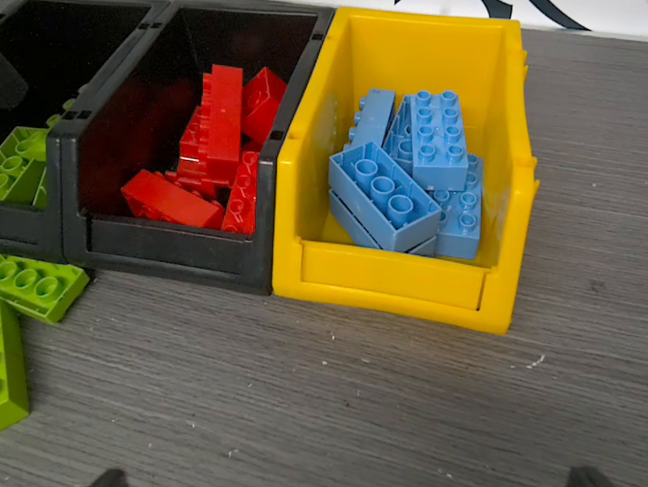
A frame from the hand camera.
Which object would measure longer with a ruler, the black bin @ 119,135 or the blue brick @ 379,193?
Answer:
black bin
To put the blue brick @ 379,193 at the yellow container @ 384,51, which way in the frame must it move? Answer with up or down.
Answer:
up
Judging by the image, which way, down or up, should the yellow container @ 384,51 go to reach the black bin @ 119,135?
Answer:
down
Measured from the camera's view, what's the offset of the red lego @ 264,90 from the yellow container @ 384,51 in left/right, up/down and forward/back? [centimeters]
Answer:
left: 7.9, then down: 2.7, then back: 1.1
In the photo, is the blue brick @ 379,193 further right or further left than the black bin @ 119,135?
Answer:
right
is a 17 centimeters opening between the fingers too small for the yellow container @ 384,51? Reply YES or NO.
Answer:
NO.
